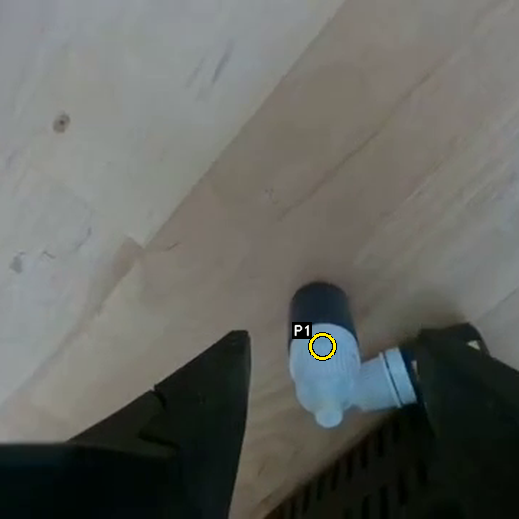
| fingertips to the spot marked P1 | 2 millimeters |
